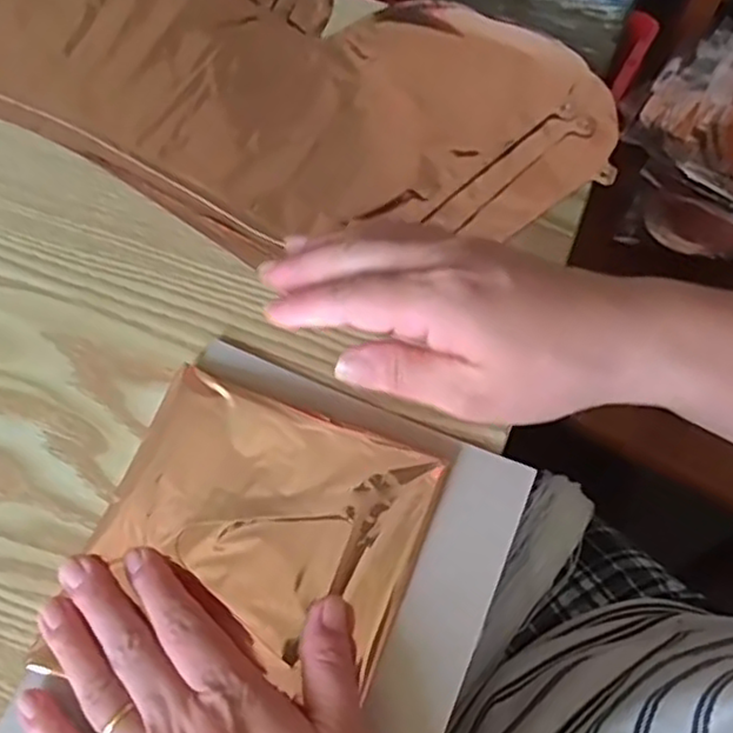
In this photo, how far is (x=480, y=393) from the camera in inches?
10.99

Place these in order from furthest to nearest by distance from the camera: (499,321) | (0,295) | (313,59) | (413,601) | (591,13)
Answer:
(591,13) → (313,59) → (0,295) → (413,601) → (499,321)

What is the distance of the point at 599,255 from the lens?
2.592 ft

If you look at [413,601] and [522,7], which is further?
[522,7]

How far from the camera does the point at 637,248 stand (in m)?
0.774

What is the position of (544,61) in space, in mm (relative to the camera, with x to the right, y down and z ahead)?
(104, -177, 448)

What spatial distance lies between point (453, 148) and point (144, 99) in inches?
6.88

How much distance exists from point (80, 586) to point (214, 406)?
95 millimetres

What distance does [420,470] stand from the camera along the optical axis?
0.330 meters

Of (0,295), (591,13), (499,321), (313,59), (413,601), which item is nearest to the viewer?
(499,321)

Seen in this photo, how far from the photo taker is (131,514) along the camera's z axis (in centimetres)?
32.3

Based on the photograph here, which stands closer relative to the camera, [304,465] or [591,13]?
[304,465]

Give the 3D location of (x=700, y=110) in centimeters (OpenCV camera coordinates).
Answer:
(33.0, -25.1, 75.6)

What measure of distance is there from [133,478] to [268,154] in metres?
0.198

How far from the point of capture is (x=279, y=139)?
42.7 centimetres

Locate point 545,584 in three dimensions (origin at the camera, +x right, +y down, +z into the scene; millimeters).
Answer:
(120, 147, 491)

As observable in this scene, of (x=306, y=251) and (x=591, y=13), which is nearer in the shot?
(x=306, y=251)

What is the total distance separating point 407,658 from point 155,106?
321 millimetres

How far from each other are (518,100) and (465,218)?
0.087 metres

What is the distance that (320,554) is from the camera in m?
0.317

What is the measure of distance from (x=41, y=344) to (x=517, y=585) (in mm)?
329

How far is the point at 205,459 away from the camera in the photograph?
1.086 feet

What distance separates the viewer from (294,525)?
12.60 inches
